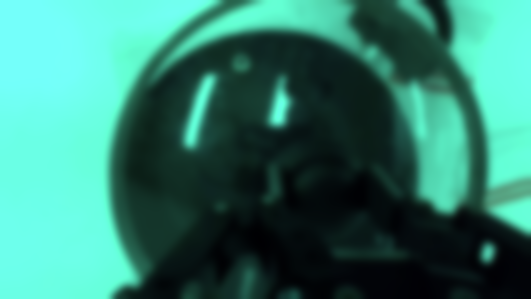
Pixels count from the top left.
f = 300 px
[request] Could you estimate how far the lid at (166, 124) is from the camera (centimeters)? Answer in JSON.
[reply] {"estimate_cm": 20.8}
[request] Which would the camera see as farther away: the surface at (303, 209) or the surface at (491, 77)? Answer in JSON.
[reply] {"estimate": "surface at (491, 77)"}
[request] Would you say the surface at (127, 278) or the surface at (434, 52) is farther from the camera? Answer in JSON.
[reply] {"estimate": "surface at (127, 278)"}
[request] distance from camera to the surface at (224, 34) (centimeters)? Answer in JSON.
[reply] {"estimate_cm": 20.6}
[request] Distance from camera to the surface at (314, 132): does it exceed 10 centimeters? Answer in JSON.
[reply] {"estimate": true}
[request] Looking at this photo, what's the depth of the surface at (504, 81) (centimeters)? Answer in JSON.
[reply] {"estimate_cm": 37.6}
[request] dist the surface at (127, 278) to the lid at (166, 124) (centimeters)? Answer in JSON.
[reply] {"estimate_cm": 24.8}
